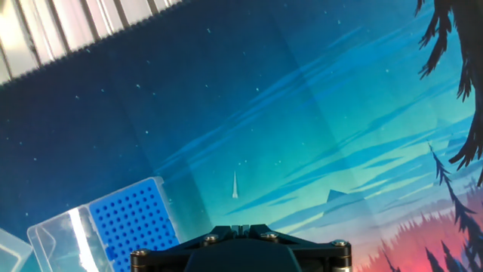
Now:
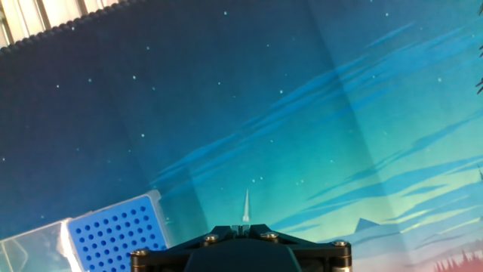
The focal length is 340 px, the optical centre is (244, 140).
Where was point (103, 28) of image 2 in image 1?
[112, 49]
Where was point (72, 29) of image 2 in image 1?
[88, 51]
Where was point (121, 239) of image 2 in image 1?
[132, 215]
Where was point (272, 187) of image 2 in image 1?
[255, 168]
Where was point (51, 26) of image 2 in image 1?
[72, 51]
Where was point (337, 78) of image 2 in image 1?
[302, 75]
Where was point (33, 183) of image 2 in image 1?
[60, 178]
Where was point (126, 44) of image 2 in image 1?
[130, 60]
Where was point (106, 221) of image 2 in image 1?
[119, 201]
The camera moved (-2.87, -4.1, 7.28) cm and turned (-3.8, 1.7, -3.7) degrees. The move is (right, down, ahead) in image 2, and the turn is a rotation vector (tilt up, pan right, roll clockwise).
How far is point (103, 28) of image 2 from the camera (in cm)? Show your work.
Match in image 1: (112, 49)
Lens distortion: small
Without the rotation = (112, 49) rotated by (3.8, -1.7, 3.7) degrees = (104, 14)
Shift in y = 14 - 28 = -14 px
Pixels from centre = 14 - 140 = -126 px
Depth = (focal length * move down - pixels from centre * move ahead) / shift = (340 * (-4.1) - (-126) * 7.28) / (-14) = (-1394 - (-917.28)) / (-14) = -476.72 / (-14) = 34.1 cm
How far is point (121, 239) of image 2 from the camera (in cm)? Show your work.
Match in image 1: (132, 215)
Lens distortion: small
Without the rotation = (132, 215) rotated by (3.8, -1.7, 3.7) degrees = (118, 185)
Shift in y = 185 - 239 = -54 px
Pixels from centre = 185 - 140 = 45 px
Depth = (focal length * move down - pixels from centre * move ahead) / shift = (340 * (-4.1) - 45 * 7.28) / (-54) = (-1394 - 327.6) / (-54) = -1721.6 / (-54) = 31.9 cm
